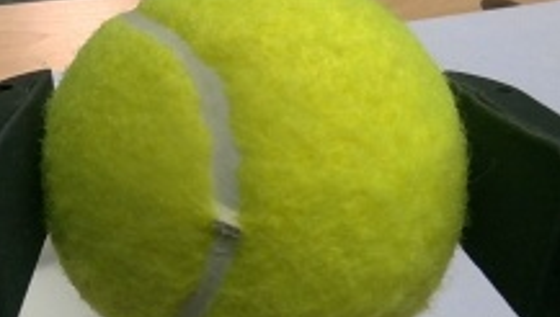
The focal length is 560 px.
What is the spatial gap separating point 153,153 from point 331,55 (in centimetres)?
2.7

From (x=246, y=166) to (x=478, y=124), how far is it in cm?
4.7

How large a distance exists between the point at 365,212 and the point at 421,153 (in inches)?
0.50

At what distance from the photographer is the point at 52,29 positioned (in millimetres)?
384

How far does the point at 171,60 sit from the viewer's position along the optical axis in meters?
0.076

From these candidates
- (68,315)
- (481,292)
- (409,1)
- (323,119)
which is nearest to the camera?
(323,119)

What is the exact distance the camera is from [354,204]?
0.075 m

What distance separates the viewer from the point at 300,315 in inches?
3.02

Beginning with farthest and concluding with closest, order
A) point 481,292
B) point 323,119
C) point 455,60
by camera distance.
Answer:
point 455,60 > point 481,292 > point 323,119

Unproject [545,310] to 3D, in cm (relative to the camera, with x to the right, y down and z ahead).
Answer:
(3.9, 2.3, 8.8)

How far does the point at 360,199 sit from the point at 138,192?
30 mm

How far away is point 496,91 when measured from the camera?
10.3 centimetres

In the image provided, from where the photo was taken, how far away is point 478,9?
0.536m

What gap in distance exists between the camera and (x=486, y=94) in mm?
102

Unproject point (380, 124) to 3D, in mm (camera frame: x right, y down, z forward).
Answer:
(13, -4, 77)

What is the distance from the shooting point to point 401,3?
51.1cm

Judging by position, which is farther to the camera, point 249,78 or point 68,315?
point 68,315

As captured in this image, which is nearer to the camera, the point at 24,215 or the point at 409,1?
the point at 24,215

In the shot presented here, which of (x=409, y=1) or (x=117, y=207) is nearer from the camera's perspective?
(x=117, y=207)

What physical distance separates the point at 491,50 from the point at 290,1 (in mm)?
408

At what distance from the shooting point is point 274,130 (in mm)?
73

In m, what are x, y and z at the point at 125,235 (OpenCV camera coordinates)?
(-0.022, 0.011, 0.077)
